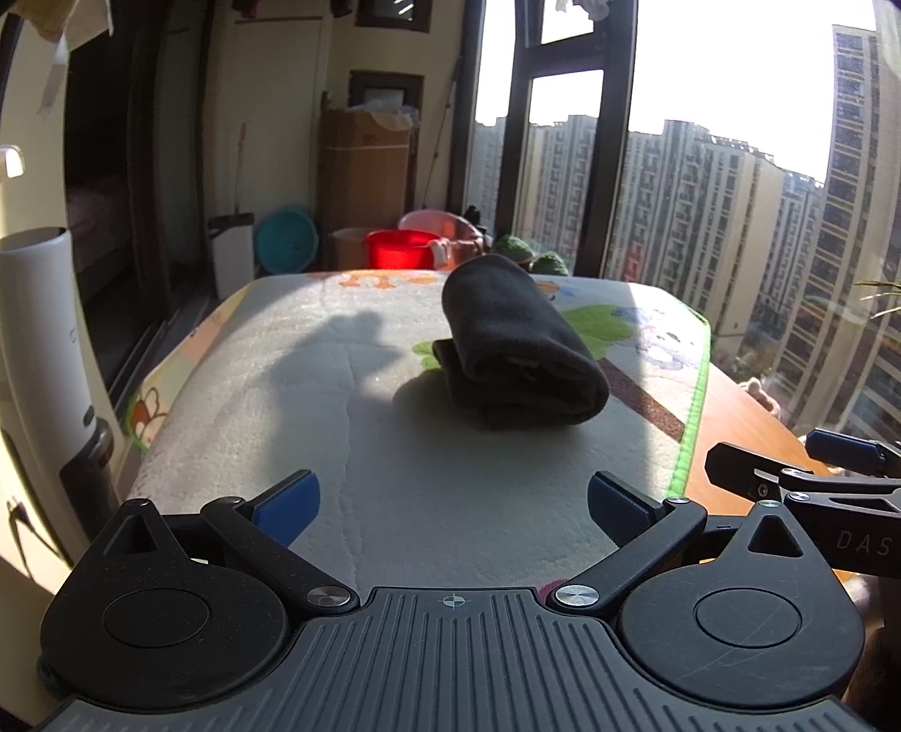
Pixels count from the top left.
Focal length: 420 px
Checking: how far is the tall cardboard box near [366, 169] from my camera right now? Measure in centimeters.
Maybe 191.9 cm.

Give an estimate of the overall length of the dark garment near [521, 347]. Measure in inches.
It comes to about 5.9 in.

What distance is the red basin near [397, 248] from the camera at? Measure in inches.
Depth: 62.0 in.

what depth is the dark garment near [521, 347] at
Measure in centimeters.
It's 27.0 cm away.

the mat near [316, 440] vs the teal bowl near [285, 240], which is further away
The teal bowl lies farther out.

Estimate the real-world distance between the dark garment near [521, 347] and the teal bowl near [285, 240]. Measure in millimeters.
It comes to 2111 mm.

